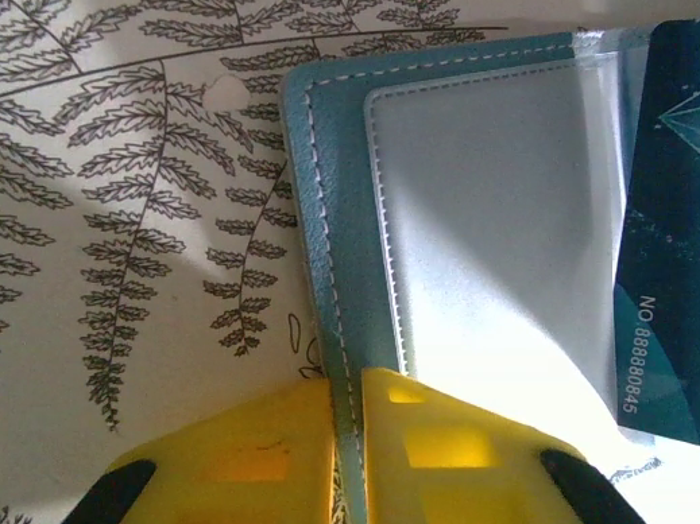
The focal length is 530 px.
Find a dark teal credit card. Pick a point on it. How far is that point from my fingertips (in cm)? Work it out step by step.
Where the fingertips would meet: pixel (346, 397), depth ≈ 9.4 cm
Dark teal credit card: pixel (696, 247), depth ≈ 10.5 cm
Forward = object depth - fingertip depth = 10.5 - 9.4 = 1.1 cm
Right of the fingertips ≈ 7.1 cm
Down from the fingertips ≈ -2.6 cm
Total distance = √(forward² + right² + down²) = √(1.1² + 7.1² + (-2.6)²) = 7.6 cm
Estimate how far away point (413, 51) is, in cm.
9.2
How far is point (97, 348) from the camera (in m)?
0.079
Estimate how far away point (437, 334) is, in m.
0.099
